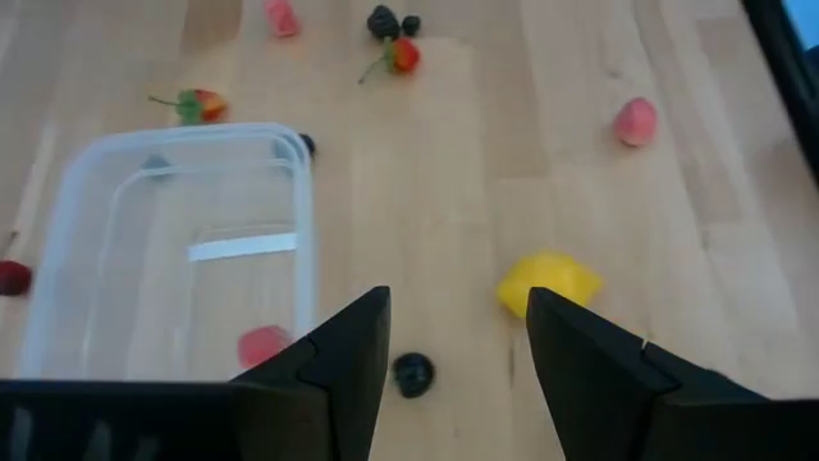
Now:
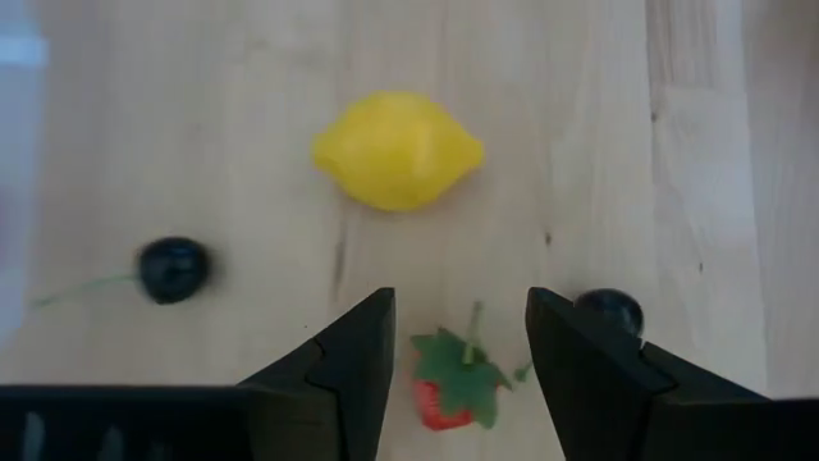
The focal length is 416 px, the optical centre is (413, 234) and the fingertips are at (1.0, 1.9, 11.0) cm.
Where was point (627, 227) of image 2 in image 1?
[703, 323]
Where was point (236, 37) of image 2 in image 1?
[426, 218]
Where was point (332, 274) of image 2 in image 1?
[507, 371]
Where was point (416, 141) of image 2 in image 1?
[563, 280]
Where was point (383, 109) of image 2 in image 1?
[538, 265]
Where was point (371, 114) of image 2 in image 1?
[534, 267]
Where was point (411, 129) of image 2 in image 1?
[559, 274]
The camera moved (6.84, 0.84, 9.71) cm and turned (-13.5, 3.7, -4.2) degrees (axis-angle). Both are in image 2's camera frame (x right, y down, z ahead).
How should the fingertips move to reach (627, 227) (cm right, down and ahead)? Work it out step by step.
Same point in image 1: (703, 323)
Lens distortion: small, but the point shifts too little to triangulate reliably
Depth by eye: about 17.3 cm
Right of the camera = (x - centre x) * depth / focal length = (627 - 413) * 17.3 / 416 = 8.9 cm
Down from the camera = (y - centre y) * depth / focal length = (227 - 234) * 17.3 / 416 = -0.3 cm
From the fingertips = (right, down, depth) - fingertips = (8.9, -0.3, 17.3) - (1.0, 1.9, 11.0) = (7.9, -2.2, 6.3) cm
Between the fingers? no
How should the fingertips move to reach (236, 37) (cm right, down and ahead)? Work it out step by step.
Same point in image 1: (426, 218)
Lens distortion: small
With the camera's turn undone = (426, 218) rotated by (13.5, -3.7, 4.2) degrees = (404, 117)
Disparity in x = 404 - 236 = 168 px
Pixels from centre = 404 - 413 = -9 px
Depth = (focal length * move right - pixels from centre * move ahead) / disparity = (416 * 6.84 - (-9) * 9.71) / 168 = (2845.44 - (-87.39)) / 168 = 2932.83 / 168 = 17.5 cm
Right of the camera = (x - centre x) * depth / focal length = (236 - 413) * 17.5 / 416 = -7.4 cm
Down from the camera = (y - centre y) * depth / focal length = (37 - 234) * 17.5 / 416 = -8.3 cm
From the fingertips = (right, down, depth) - fingertips = (-7.4, -8.3, 17.5) - (1.0, 1.9, 11.0) = (-8.4, -10.2, 6.5) cm
Between the fingers? no
